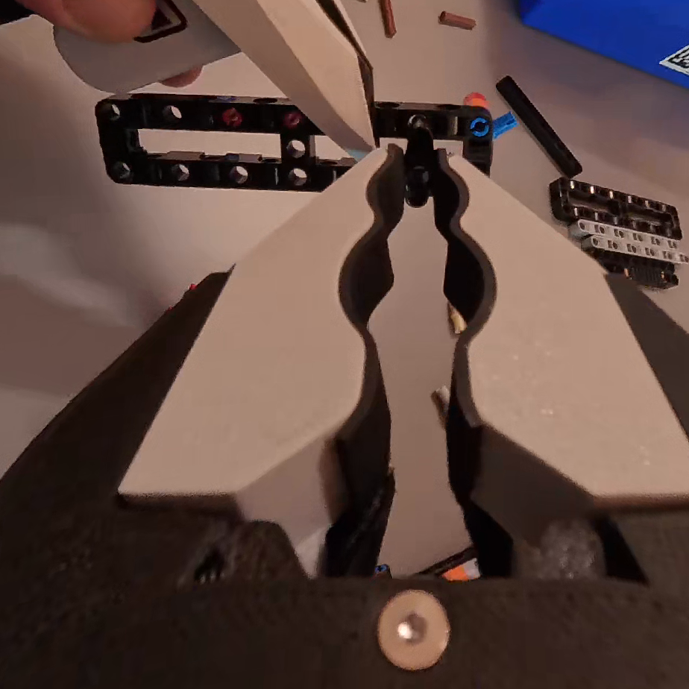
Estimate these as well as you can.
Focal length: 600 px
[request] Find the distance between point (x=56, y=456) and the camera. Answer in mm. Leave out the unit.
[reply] 76
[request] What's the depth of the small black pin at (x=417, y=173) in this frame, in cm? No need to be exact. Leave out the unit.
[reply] 14
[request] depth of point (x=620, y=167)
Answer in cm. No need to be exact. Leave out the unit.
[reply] 35
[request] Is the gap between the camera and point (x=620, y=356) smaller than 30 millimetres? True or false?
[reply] False.
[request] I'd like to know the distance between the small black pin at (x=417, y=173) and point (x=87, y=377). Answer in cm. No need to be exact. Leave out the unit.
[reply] 13
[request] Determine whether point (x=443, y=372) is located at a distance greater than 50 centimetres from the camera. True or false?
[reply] False.
